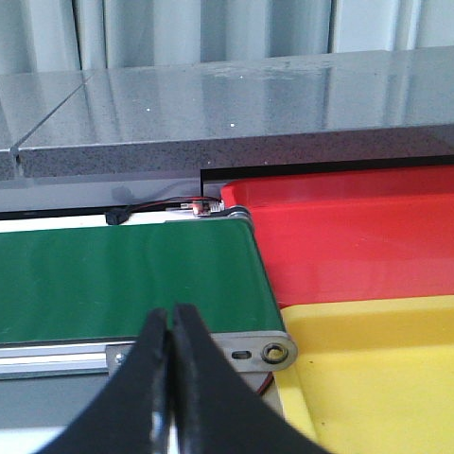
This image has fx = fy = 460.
Operator: How far sideways must you move the gripper to be aligned with the red tray at (362,234)?
[1] 20.8 cm right [2] 20.8 cm left
Robot: 1
Operator: What is the current distance between the fingertips and the yellow tray at (379,380)?
[1] 43.1 cm [2] 25.6 cm
Robot: 2
Operator: Please estimate how far the red tray at (362,234) lies ahead of the gripper tips along its pointing axis.
[1] 10.1 cm [2] 36.0 cm [3] 15.4 cm [4] 23.5 cm
Robot: 2
